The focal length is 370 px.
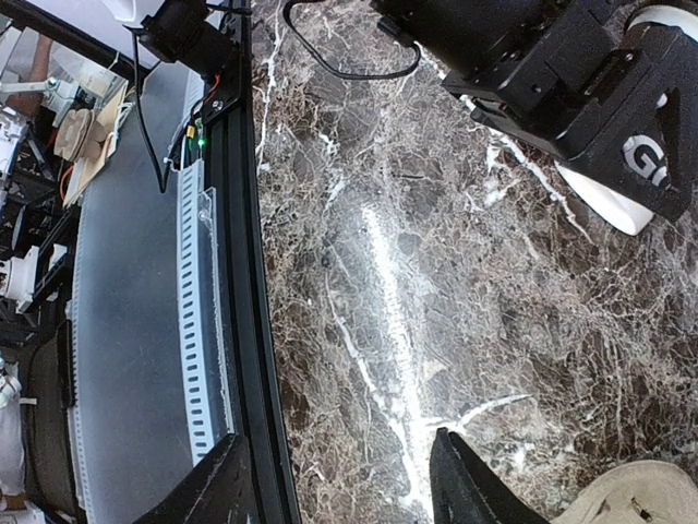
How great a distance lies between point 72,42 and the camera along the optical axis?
47.7 cm

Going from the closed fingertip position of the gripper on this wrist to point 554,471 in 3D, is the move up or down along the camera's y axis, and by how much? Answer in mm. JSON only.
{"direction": "down", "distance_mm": 68}

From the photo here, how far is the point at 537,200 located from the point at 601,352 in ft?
0.327

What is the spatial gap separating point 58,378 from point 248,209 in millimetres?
562

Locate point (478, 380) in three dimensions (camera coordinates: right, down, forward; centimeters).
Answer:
(8.3, 7.0, 20.6)

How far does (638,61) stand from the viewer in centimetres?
7.5

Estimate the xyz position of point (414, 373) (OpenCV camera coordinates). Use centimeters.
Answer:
(4.9, 7.1, 22.8)

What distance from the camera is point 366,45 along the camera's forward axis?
0.315 metres

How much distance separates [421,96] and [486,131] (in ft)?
0.213

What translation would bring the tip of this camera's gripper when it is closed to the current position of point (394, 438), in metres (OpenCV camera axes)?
(0.036, 0.063, 0.131)

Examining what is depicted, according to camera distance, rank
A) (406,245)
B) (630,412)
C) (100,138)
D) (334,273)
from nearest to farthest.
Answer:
(630,412) < (406,245) < (334,273) < (100,138)

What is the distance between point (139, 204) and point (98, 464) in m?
0.399

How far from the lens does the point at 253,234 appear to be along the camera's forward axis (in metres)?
0.333

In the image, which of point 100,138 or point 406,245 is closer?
point 406,245

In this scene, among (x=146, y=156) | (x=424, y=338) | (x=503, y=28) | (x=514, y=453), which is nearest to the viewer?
(x=503, y=28)

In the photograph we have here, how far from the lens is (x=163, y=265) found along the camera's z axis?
40.6cm

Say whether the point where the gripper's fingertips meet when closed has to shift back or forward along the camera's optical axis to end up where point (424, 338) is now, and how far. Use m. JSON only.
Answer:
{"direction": "forward", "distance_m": 0.137}

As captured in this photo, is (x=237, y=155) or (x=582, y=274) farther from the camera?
(x=237, y=155)

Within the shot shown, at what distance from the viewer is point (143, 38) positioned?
0.330m

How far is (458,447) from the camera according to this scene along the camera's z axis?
0.261 feet

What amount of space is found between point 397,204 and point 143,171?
422 millimetres

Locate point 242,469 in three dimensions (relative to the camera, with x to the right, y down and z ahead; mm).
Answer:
(-26, 56, 88)

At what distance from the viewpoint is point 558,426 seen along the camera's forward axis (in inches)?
6.83

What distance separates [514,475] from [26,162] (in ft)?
12.845

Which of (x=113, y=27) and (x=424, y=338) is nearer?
(x=424, y=338)

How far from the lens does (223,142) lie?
0.397 meters

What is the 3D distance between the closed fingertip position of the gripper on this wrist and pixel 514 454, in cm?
14.8
